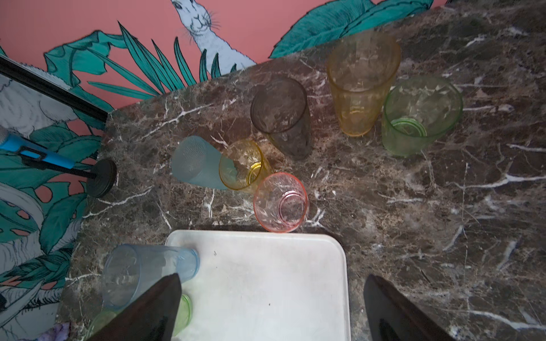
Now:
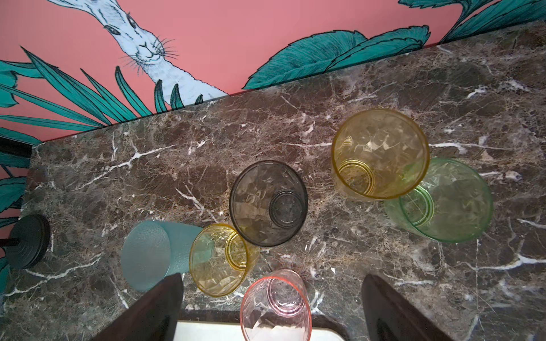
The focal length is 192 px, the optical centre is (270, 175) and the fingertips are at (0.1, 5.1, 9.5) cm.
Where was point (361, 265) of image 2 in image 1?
[359, 188]
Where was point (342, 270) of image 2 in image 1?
[341, 192]
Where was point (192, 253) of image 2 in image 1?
[221, 162]
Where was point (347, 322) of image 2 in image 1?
[343, 233]
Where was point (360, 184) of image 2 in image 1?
[362, 123]
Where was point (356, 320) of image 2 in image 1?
[351, 231]
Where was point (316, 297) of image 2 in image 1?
[317, 213]
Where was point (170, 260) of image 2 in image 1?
[205, 164]
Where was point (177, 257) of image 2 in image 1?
[210, 164]
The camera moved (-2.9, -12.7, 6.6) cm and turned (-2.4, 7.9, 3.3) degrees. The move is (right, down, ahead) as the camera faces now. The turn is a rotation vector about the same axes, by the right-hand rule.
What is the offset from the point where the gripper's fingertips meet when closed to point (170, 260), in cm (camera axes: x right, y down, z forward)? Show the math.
Match in image 1: (205, 164)
Lens distortion: small
Corrected for the turn = (205, 164) rotated by (2.4, -7.9, -3.3) degrees = (173, 160)
Parallax in y = 160 - 260 = -100 px
Pixels from centre = 160 - 175 = -15 px
Depth = (focal length * move down - pixels from centre * move ahead) / parallax = (192 * (-12.7) - (-15) * 6.6) / (-100) = (-2438.4 - (-99)) / (-100) = -2339.4 / (-100) = 23.4 cm
Right of the camera: about -12.2 cm
Down from the camera: about 9.7 cm
From the fingertips = (right, down, depth) - fingertips = (-12.2, 9.7, 23.4) - (0.1, 5.1, 9.5) = (-12.3, 4.6, 13.9) cm
Between the fingers? no
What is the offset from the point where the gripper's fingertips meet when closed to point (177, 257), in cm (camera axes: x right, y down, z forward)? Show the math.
Match in image 1: (210, 164)
Lens distortion: small
Corrected for the turn = (210, 164) rotated by (2.4, -7.9, -3.3) degrees = (178, 160)
Parallax in y = 160 - 257 = -97 px
Pixels from centre = 160 - 175 = -15 px
Depth = (focal length * move down - pixels from centre * move ahead) / parallax = (192 * (-12.7) - (-15) * 6.6) / (-97) = (-2438.4 - (-99)) / (-97) = -2339.4 / (-97) = 24.1 cm
Right of the camera: about -11.7 cm
Down from the camera: about 9.6 cm
From the fingertips = (right, down, depth) - fingertips = (-11.7, 9.6, 24.1) - (0.1, 5.1, 9.5) = (-11.8, 4.5, 14.6) cm
Between the fingers? no
